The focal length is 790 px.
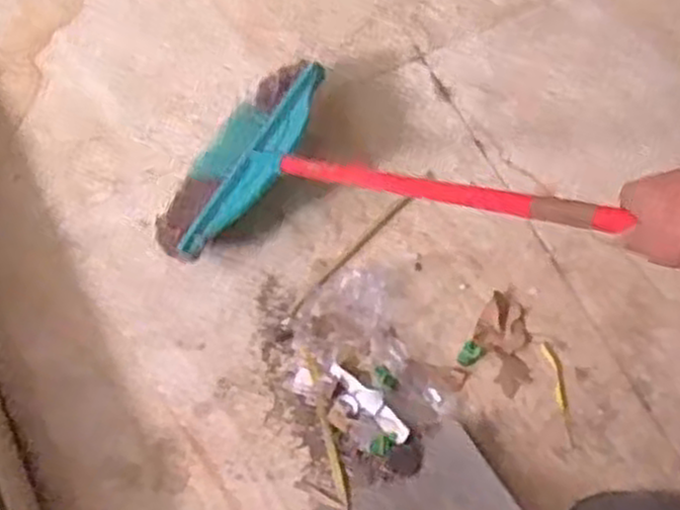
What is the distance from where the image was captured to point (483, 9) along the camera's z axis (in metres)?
1.28

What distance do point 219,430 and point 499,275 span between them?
460 mm

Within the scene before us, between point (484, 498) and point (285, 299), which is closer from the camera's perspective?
point (484, 498)

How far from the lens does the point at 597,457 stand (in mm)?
1067

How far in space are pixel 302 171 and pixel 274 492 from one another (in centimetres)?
43.5

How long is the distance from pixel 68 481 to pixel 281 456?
0.28 metres

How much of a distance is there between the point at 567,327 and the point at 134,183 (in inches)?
26.53

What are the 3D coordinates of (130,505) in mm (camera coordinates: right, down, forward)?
(-280, 335, 1064)

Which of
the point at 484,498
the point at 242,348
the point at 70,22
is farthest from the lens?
the point at 70,22

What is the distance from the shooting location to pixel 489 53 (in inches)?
49.89

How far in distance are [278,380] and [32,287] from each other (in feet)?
1.21

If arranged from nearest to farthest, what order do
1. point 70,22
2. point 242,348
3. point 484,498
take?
point 484,498
point 242,348
point 70,22

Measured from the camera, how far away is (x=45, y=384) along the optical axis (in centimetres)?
108.7

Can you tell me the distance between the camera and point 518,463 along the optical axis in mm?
1065

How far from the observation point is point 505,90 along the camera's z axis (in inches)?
48.97

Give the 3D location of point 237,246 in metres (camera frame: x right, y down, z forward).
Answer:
(-0.151, -0.013, 1.169)

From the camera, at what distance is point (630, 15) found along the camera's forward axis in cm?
129.2

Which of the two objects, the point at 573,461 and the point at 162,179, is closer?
the point at 573,461

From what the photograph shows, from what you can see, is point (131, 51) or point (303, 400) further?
point (131, 51)

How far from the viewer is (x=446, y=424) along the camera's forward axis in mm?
1075

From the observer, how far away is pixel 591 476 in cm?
106.0

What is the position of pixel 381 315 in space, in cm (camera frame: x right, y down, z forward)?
(6.0, 8.6, 113.3)

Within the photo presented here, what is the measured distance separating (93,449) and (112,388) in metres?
0.09
